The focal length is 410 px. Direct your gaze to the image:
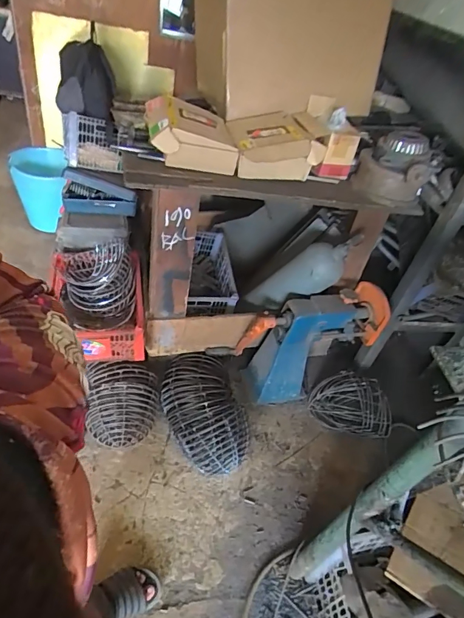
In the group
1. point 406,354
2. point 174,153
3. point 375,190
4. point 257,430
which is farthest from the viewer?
point 406,354

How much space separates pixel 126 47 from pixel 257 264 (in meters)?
1.143

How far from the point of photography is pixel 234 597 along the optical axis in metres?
1.090

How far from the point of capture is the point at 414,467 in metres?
0.693

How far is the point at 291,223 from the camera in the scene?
1852 mm

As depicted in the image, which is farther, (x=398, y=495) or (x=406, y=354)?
(x=406, y=354)

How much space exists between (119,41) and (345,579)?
2.160m

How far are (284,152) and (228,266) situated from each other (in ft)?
2.082

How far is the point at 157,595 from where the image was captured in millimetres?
1041

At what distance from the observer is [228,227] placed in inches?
79.89

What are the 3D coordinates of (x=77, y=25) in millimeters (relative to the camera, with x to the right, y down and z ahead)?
(-633, -1163, 1681)

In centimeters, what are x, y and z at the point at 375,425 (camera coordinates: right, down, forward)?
(51.9, 42.2, 149.0)

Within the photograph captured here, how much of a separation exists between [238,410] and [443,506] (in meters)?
0.690

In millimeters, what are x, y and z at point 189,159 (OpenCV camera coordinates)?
(-118, -417, 1147)

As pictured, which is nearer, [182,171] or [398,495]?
[398,495]

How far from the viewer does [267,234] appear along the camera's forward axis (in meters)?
1.970

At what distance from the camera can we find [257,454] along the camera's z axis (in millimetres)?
1394

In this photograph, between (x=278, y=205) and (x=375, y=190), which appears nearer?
(x=375, y=190)

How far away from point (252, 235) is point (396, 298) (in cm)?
82.1

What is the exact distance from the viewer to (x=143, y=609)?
1008 millimetres

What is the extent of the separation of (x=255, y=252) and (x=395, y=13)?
110.7 centimetres

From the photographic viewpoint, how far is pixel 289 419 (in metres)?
1.512

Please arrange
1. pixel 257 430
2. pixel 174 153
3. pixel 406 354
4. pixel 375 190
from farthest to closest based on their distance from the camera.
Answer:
1. pixel 406 354
2. pixel 257 430
3. pixel 375 190
4. pixel 174 153
